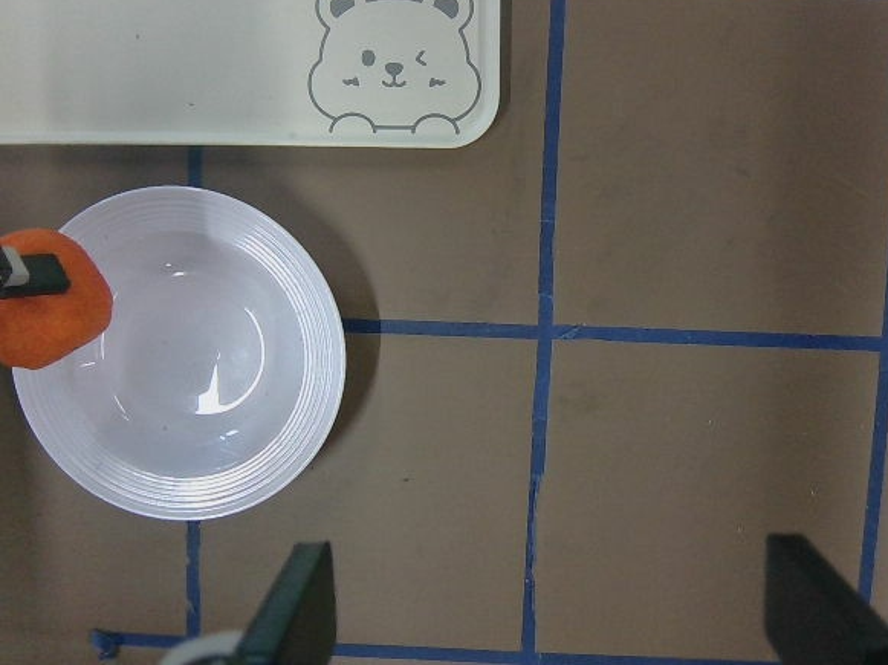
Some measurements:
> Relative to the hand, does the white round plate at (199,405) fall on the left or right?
Left, no doubt.
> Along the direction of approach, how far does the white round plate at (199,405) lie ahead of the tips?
33.3 cm in the pointing direction.
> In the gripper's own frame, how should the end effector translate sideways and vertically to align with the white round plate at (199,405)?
Move 21.8 cm to the left and 5.5 cm down.
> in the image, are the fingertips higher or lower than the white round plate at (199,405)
The fingertips are lower in the image.
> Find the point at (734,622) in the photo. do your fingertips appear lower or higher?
In the photo, the fingertips appear higher than the point at (734,622).
